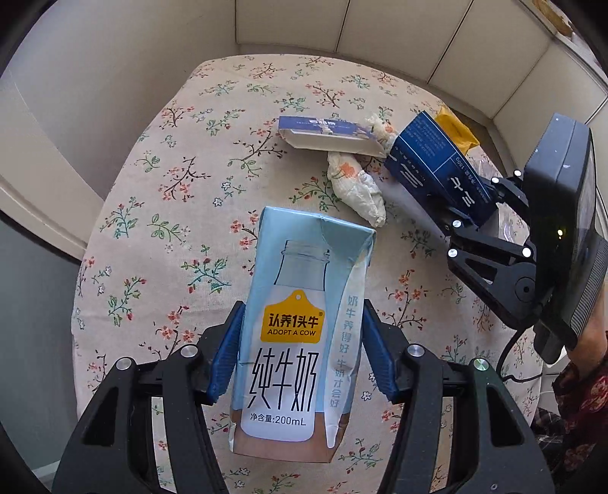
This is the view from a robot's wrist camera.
<question>Which is the more faraway one, the spot at pixel (501, 214) or the spot at pixel (271, 330)?</question>
<answer>spot at pixel (501, 214)</answer>
<question>how far between the spot at pixel (271, 330) and the spot at pixel (169, 323)
Use mm. Number only.</question>
<answer>123</answer>
<question>Find the depth of the spot at pixel (169, 323). Use mm. Number only.</question>
<answer>161</answer>
<question>Looking at this photo, what's the depth of the spot at pixel (365, 161), in mm? Number only.</question>
<answer>243</answer>
<question>Estimate the distance from the camera to the spot at pixel (321, 86). Use mm. Number only.</question>
<answer>266</answer>
<question>What depth would a depth sensor at the camera report for the spot at pixel (327, 364), in mm? Number only.</question>
<answer>93</answer>
